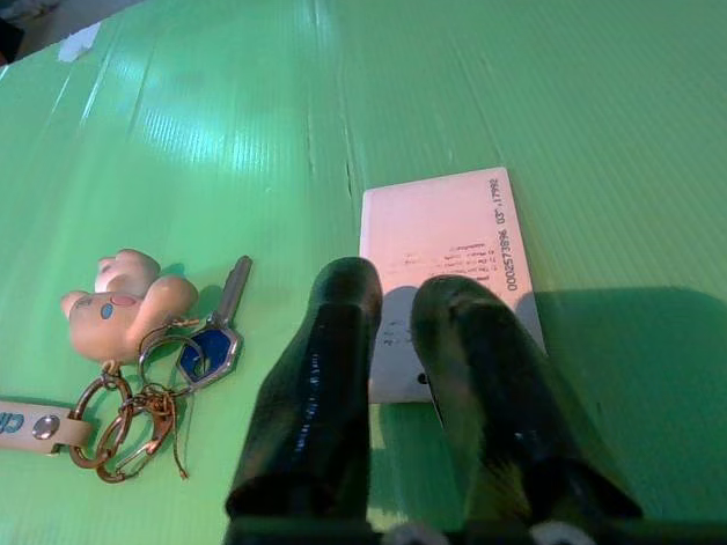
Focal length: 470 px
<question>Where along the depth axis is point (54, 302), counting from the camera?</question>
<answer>7.5 inches</answer>
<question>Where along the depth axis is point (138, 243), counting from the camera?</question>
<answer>7.6 inches</answer>
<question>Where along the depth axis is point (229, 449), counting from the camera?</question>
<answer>5.2 inches</answer>
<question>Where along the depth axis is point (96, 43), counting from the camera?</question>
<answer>13.0 inches</answer>
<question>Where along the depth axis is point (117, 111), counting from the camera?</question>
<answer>10.4 inches</answer>
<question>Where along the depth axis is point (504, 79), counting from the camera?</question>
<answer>6.9 inches</answer>
